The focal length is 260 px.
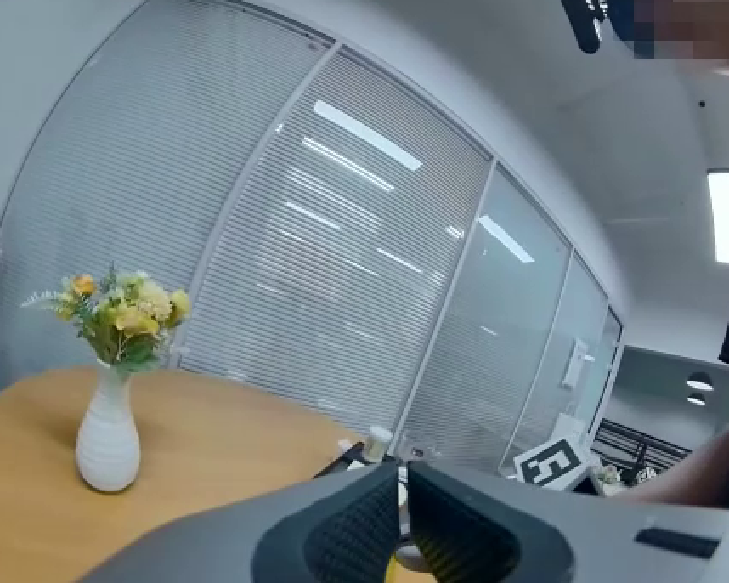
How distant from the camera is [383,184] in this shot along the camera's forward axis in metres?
1.193

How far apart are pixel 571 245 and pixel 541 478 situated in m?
2.314

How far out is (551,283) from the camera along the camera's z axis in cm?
167.5

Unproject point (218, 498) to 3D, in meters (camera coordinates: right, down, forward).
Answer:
(-0.263, 0.339, 0.329)

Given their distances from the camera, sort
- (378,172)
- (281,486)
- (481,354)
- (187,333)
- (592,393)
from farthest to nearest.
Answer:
(592,393)
(481,354)
(378,172)
(187,333)
(281,486)

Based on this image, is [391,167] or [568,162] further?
[568,162]

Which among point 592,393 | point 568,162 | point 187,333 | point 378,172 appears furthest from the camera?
point 592,393

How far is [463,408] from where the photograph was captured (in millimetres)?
1390

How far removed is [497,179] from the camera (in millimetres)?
1453

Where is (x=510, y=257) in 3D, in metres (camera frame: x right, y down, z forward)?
(0.927, -0.241, 1.496)

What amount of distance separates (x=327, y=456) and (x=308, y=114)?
4.342 ft

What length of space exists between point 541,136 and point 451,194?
120.6 cm

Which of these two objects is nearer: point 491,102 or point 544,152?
point 491,102

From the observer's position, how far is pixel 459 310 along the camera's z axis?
1.350 m

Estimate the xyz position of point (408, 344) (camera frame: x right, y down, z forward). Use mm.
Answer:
(219, 263, 1249)

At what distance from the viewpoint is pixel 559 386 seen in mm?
1810

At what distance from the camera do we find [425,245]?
1.275 metres

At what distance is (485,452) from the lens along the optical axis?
1490mm

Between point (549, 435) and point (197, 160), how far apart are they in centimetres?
319.2

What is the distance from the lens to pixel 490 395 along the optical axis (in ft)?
4.810

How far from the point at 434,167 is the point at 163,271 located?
1.324 metres

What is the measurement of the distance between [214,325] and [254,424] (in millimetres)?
480

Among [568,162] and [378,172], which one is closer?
[378,172]
